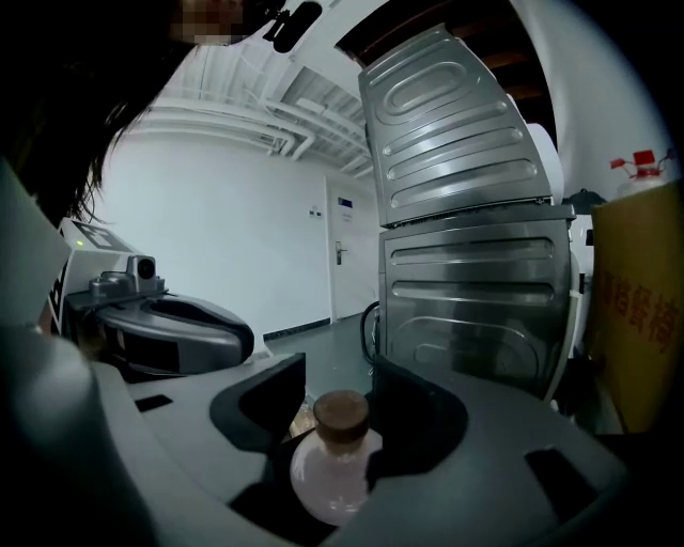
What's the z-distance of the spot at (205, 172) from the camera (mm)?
The depth is 1164 millimetres.
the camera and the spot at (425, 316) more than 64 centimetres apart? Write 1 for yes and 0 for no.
0
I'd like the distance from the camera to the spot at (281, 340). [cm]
164 centimetres, roughly.
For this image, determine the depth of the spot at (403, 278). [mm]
446 millimetres or so.
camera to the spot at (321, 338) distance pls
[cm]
About 170 centimetres.
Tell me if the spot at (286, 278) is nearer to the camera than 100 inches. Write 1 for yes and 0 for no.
1
